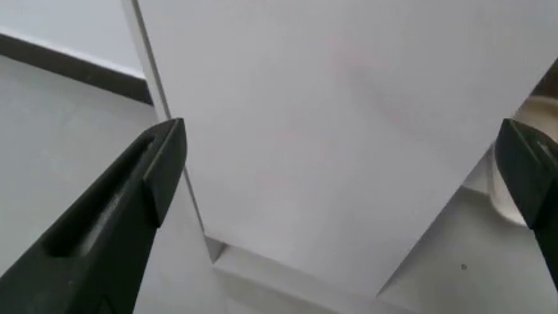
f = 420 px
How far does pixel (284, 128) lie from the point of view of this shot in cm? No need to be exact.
35 centimeters.
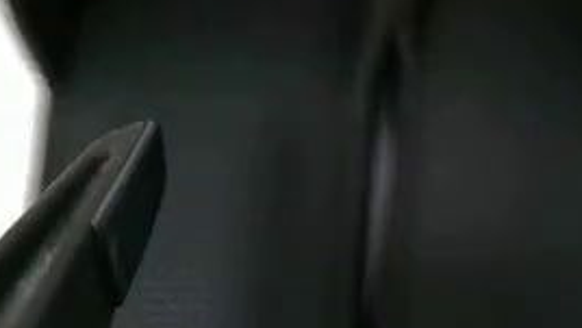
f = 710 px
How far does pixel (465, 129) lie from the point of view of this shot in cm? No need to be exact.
17 centimeters.
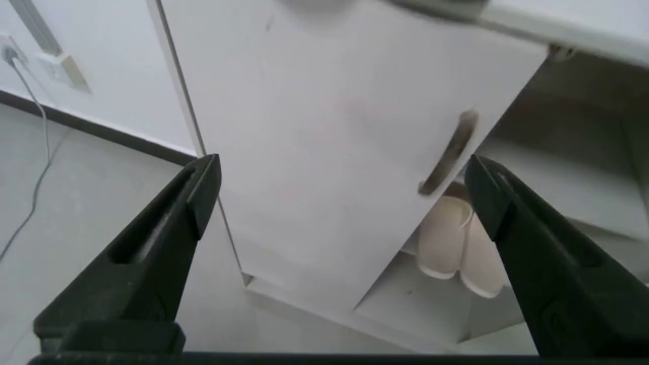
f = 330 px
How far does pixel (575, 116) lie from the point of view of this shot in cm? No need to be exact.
50 centimeters.
